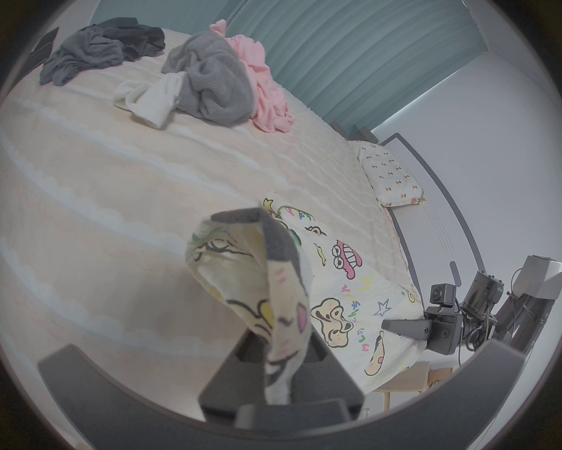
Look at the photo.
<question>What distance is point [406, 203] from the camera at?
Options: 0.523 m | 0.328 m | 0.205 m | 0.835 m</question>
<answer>0.835 m</answer>
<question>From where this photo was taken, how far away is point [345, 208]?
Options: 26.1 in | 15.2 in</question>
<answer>15.2 in</answer>
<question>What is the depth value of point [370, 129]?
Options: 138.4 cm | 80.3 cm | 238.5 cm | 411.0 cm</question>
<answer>138.4 cm</answer>
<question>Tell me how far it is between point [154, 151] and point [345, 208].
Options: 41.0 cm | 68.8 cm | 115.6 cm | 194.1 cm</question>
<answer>41.0 cm</answer>
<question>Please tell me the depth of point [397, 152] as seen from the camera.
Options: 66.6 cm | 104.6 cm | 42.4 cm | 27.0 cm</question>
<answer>104.6 cm</answer>
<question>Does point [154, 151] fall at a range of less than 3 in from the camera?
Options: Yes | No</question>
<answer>No</answer>
